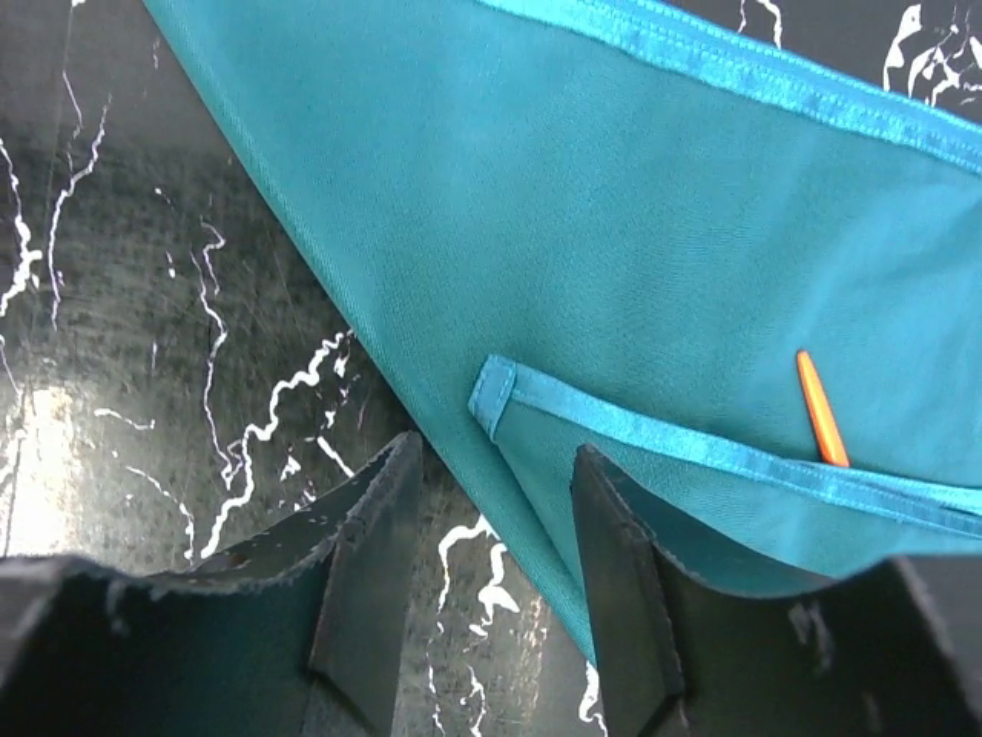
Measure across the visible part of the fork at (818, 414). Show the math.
Real size ≈ 4.1 cm
Edge pixels: (797, 353), (837, 466)
Apparent size = √((837 − 797)² + (466 − 353)²) = 120 px
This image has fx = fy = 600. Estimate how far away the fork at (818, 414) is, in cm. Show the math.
Depth = focal length × real size / apparent size = 600 × 4.1 / 120 = 20.5 cm
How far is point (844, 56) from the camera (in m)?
0.190
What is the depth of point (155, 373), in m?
0.145
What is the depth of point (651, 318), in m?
0.179
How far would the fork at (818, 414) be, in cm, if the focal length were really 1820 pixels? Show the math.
Depth = focal length × real size / apparent size = 1820 × 4.1 / 120 = 62.2 cm
